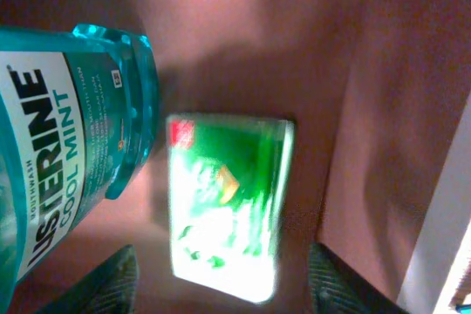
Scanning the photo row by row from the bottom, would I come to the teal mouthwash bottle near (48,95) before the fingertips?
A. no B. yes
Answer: A.
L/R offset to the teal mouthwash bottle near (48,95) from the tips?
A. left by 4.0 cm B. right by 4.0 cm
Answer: A.
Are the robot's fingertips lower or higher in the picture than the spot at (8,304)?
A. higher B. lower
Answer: A.
